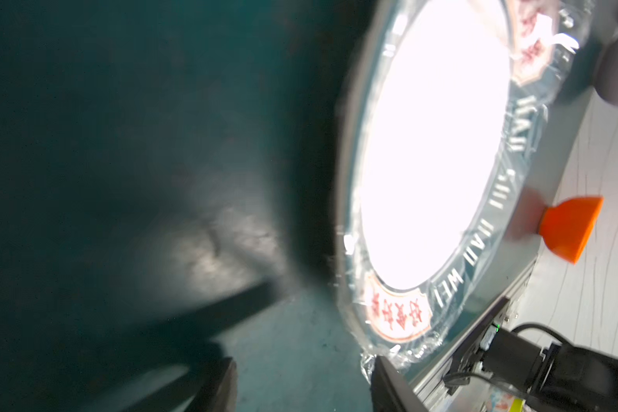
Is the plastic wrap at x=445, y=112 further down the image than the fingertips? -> No.
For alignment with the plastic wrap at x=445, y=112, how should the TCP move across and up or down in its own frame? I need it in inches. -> It's 2.7 inches right and 3.0 inches up in the gripper's frame.
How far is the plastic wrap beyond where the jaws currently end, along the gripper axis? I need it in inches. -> About 3.1 inches.
